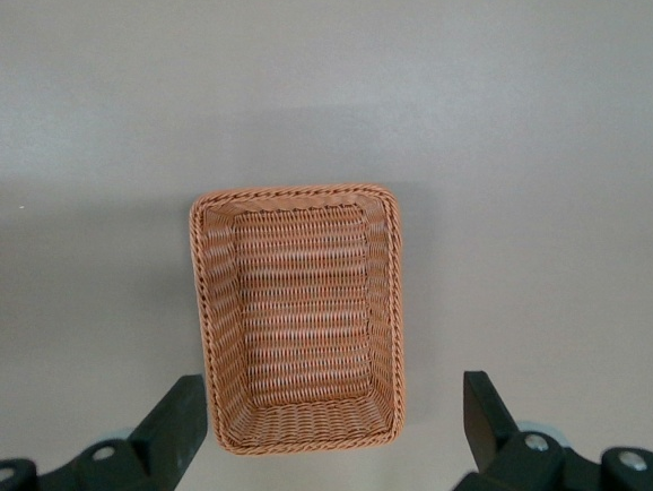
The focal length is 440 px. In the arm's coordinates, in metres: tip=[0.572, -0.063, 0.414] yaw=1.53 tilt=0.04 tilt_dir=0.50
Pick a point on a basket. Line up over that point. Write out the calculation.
Basket: pixel (297, 264)
Spot straight below the gripper: (345, 219)
Error right in the picture ~ -0.063 m
Error up in the picture ~ -0.058 m
Picture right, in the arm's axes = (cos(yaw), sin(yaw)) = (cos(1.53), sin(1.53)) = (0.041, 0.999)
Picture up, in the arm's axes = (-sin(yaw), cos(yaw)) = (-0.999, 0.041)
Move = error right * picture right + error up * picture up = -0.063 * (0.041, 0.999) + (-0.058) * (-0.999, 0.041) = (0.055, -0.065) m
New position = tip + move = (0.572, -0.063) + (0.055, -0.065) = (0.627, -0.128) m
Distance to move = sqrt(0.055**2 + (-0.065)**2) = 0.085 m
Already lined up (within 0.02 m)? 0.085 >= 0.02, so no
